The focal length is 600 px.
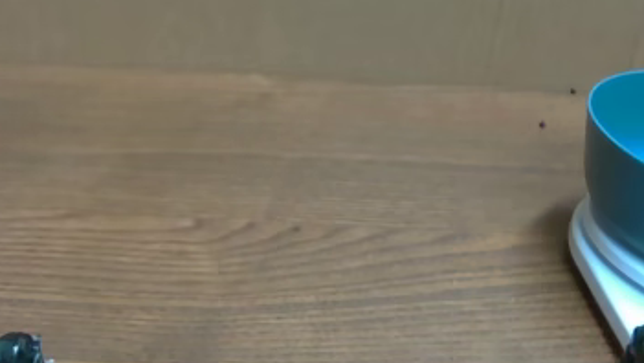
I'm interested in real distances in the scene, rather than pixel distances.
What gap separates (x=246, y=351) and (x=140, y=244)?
0.110 metres

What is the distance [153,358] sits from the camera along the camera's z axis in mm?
302

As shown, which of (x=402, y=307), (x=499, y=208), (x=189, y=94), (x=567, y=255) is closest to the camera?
(x=402, y=307)

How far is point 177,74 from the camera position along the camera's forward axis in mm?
598

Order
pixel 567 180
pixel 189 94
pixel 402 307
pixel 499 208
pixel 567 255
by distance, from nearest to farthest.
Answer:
pixel 402 307 < pixel 567 255 < pixel 499 208 < pixel 567 180 < pixel 189 94

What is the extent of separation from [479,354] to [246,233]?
0.162 m

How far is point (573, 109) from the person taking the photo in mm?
571

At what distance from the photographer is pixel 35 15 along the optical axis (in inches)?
22.95

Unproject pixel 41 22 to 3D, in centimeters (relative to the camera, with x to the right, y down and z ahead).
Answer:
(-27.7, -15.7, 58.7)

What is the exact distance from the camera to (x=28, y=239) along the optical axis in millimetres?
374

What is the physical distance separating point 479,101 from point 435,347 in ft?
1.063

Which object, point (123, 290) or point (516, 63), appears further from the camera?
point (516, 63)

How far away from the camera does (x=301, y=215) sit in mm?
407

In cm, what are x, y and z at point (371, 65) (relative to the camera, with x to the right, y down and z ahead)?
(5.0, -11.9, 60.2)

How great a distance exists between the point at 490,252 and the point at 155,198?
229 mm

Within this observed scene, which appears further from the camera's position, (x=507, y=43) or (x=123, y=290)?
(x=507, y=43)

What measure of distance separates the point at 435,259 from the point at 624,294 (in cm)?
10.9

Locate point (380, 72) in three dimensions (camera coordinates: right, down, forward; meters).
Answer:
(0.060, -0.112, 0.607)

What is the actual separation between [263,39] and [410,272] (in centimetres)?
32.0

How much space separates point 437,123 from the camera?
53.1 cm

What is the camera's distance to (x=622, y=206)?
31.2 cm

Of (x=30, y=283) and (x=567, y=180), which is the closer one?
(x=30, y=283)

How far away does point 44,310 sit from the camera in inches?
12.80
